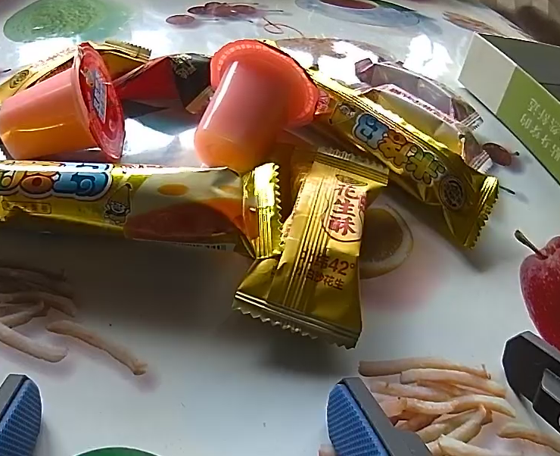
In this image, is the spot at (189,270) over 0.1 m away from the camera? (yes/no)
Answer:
yes
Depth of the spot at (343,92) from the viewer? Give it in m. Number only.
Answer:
0.191
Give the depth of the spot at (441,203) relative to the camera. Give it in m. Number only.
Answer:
0.176
